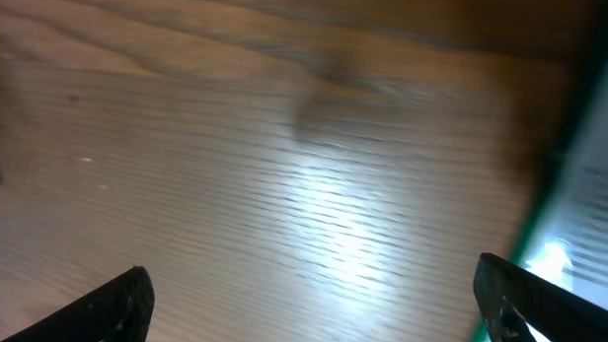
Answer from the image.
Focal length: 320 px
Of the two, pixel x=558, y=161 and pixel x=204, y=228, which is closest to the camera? It looks like pixel x=558, y=161 is nearer.
